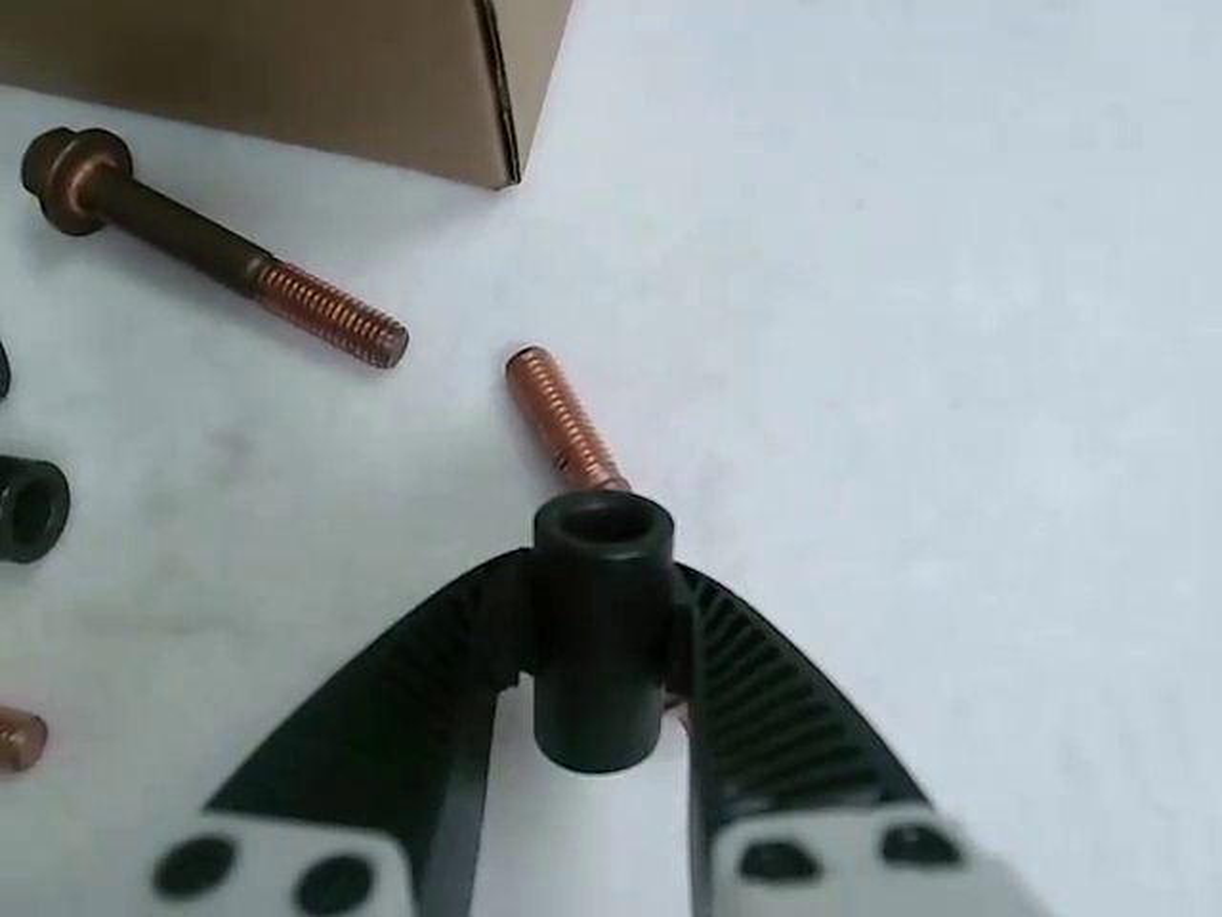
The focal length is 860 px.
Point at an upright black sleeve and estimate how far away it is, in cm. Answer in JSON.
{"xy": [604, 640], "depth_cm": 12.0}
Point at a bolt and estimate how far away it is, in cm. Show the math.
Pixel: (564, 417)
Endpoints: (539, 440), (587, 412)
Apparent size = √((587 − 539)² + (440 − 412)²) = 56 px
Physical size ≈ 1.0 cm
Depth = focal length × physical size / apparent size = 860 × 1.0 / 56 = 15.4 cm
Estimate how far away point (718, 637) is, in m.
0.114
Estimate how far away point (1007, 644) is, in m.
0.153
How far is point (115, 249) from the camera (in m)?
0.167
